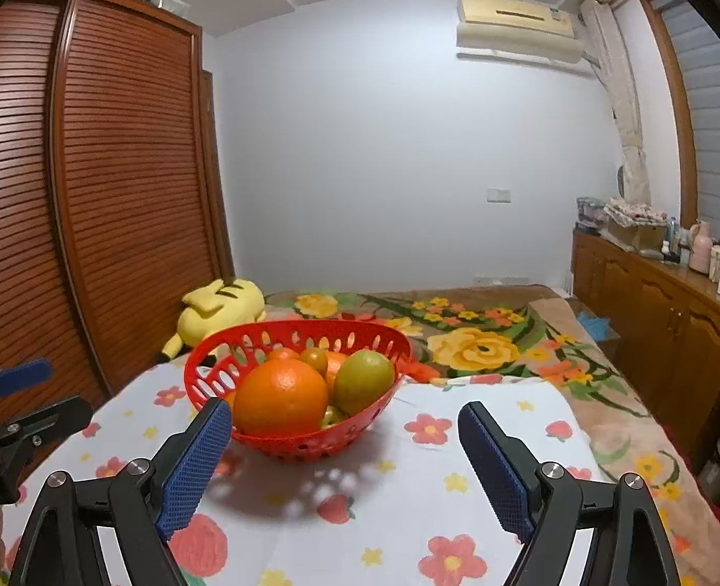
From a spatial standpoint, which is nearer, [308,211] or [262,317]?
[262,317]

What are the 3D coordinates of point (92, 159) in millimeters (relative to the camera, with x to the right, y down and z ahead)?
(-752, -400, 616)

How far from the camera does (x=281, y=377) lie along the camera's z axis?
0.248 meters

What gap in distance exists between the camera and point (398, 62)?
169.7cm

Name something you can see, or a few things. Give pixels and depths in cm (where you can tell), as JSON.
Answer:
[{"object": "basket", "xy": [207, 370]}, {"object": "green fruit", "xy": [363, 381], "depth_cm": 28.5}, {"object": "flowered blanket", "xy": [483, 343], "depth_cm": 103.3}]

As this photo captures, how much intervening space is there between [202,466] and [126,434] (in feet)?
1.240

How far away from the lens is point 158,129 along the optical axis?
87.9 centimetres

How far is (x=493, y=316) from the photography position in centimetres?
121.4

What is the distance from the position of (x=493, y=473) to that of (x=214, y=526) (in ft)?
0.882

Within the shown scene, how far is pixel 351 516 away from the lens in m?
0.234

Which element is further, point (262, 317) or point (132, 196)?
point (262, 317)

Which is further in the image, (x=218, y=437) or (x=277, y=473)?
(x=277, y=473)

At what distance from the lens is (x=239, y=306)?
112.3 cm

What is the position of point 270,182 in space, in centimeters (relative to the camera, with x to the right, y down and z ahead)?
(-61.9, -78.9, 211.1)

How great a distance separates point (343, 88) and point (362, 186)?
2.308 feet

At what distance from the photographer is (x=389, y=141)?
190.5 centimetres

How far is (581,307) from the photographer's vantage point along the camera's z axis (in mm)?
1683

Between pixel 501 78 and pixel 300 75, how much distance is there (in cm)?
133.8
